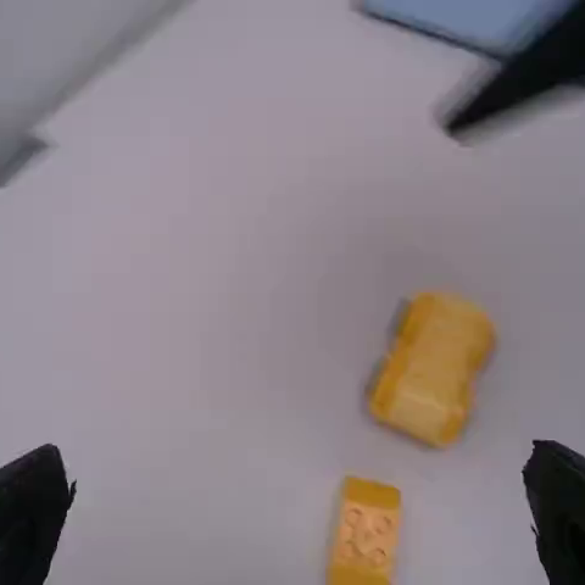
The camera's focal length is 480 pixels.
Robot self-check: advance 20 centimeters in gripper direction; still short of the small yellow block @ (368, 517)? No.
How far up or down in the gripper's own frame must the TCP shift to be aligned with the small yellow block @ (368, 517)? 15.1 centimeters down.
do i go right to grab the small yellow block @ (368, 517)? Yes.
